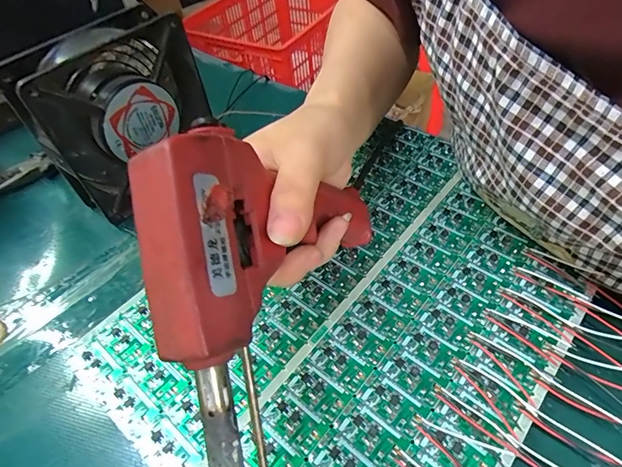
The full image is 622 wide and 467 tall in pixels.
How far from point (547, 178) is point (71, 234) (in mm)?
325

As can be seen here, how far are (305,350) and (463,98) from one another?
16.9 centimetres

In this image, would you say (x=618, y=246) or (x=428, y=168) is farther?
(x=428, y=168)

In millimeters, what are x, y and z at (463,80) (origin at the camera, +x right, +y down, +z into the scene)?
(85, -84, 220)

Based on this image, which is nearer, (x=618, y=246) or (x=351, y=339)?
(x=618, y=246)

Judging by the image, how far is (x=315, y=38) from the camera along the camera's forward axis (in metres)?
1.39

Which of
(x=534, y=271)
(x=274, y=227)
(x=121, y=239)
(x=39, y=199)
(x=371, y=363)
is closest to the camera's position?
(x=274, y=227)

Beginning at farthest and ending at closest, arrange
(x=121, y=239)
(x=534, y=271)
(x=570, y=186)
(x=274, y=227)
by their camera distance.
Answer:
(x=121, y=239)
(x=534, y=271)
(x=570, y=186)
(x=274, y=227)

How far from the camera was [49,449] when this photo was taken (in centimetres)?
21.0

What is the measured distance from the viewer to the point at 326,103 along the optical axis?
231 mm

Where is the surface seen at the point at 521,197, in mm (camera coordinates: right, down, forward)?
(113, -19, 210)

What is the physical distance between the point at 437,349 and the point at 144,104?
0.26m

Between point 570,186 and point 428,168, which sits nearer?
point 570,186

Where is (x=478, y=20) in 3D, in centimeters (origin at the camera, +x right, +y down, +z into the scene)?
(8.3, -10.5, 19.6)

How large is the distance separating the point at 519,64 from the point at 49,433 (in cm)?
30.4

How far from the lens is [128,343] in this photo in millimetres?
236

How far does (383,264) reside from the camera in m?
0.26

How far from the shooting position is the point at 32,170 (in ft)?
1.14

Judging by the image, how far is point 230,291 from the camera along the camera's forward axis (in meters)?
0.15

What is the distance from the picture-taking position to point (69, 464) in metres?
0.20

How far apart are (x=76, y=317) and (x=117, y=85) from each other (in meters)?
0.16

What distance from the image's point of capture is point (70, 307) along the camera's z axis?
265mm

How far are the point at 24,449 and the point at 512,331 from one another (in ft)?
0.90
